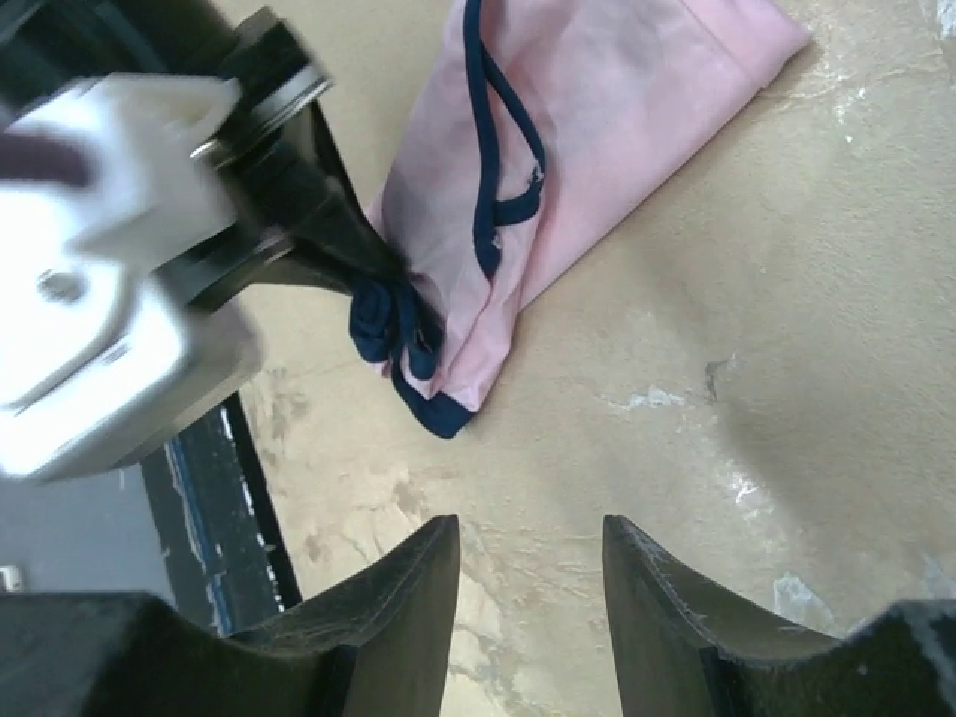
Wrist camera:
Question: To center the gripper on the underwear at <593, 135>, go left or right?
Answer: My answer: right.

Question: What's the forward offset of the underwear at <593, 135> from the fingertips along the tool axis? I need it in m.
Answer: About 0.132 m along the axis.

